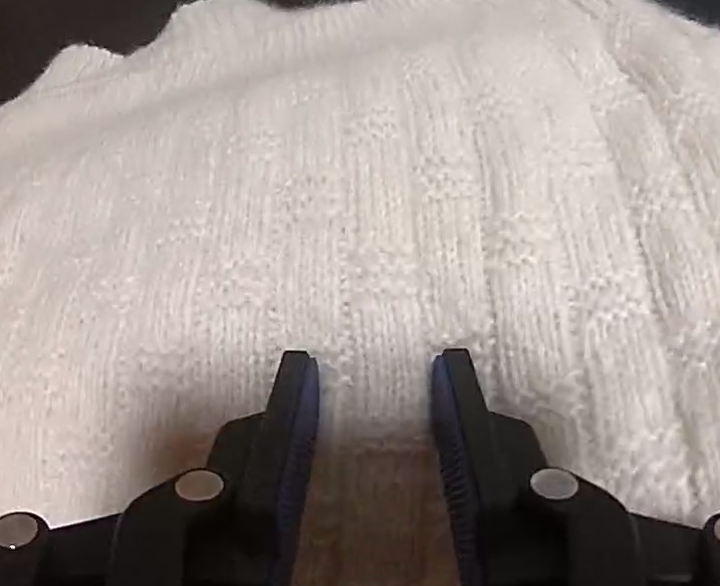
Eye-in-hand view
Input: Is the sweater near 288,228 in excess of 8 centimetres from the lens? (yes/no)
Output: yes
Input: The spot at pixel 473,147 is how far from the camera? Give it in centimeters.
Output: 14.0 centimetres
Input: How far is the spot at pixel 164,355 from where the picture was taken? Give it in centimeters.
Output: 12.7 centimetres
Input: what depth is the spot at pixel 155,148 at
Give it in centimeters.
Output: 17.1 centimetres
Input: Distance of the spot at pixel 539,27 from the lens? Give it in centimeters.
Output: 16.3 centimetres
Input: For the spot at pixel 348,188 and the spot at pixel 269,384, which is farther from the camera?
Output: the spot at pixel 348,188
Input: Depth to the spot at pixel 484,172, please. Give it in centimeters.
Output: 13.5 centimetres
